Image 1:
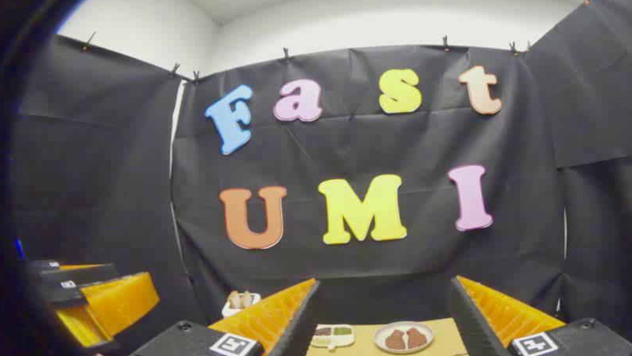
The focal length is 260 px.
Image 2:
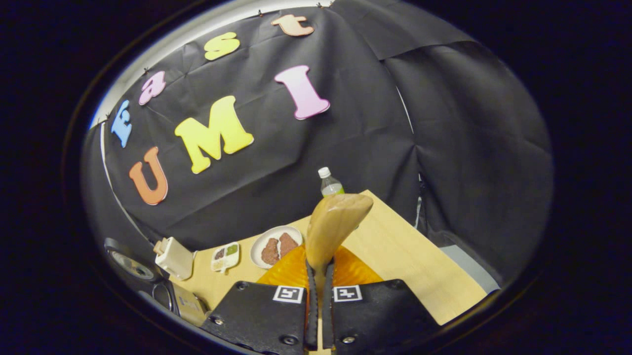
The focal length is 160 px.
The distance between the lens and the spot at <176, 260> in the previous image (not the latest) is 102.0 cm.
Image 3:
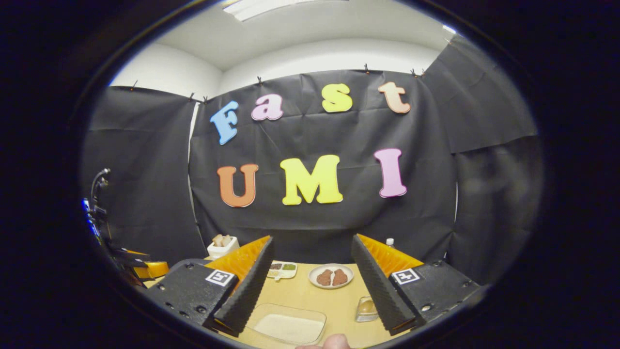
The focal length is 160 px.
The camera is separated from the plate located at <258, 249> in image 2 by 48.7 cm.
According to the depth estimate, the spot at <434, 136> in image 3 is 74.2 cm from the camera.
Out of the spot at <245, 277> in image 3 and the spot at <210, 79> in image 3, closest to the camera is the spot at <245, 277> in image 3.
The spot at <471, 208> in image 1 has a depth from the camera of 89.7 cm.
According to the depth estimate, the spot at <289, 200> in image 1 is 108.9 cm from the camera.
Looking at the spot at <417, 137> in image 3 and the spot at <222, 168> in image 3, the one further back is the spot at <222, 168> in image 3.
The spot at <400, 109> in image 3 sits 81.8 cm from the camera.
